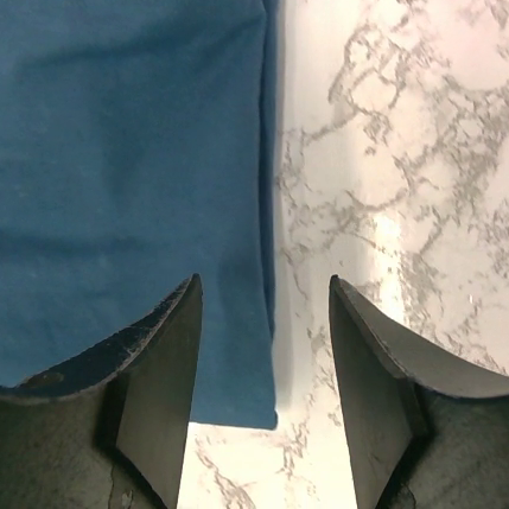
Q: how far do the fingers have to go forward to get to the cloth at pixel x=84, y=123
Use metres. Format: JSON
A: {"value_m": 0.053}
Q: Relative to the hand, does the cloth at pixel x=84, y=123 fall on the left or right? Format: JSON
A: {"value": "left"}
